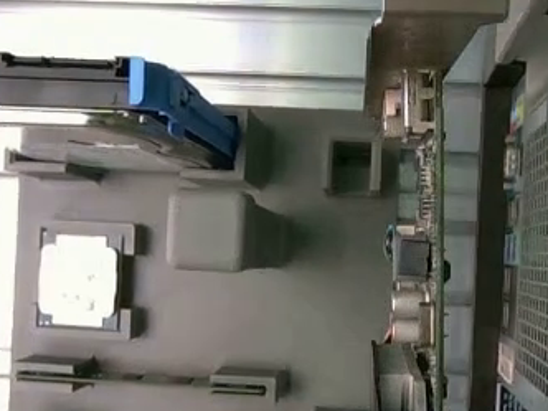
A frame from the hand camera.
camera-to-point at (363, 15) distance - 0.378 metres
lens-to-point at (385, 263) distance - 0.360 metres
the point at (195, 226) vs the point at (250, 388) closest - the point at (195, 226)
distance camera to the point at (309, 137) - 0.373 metres
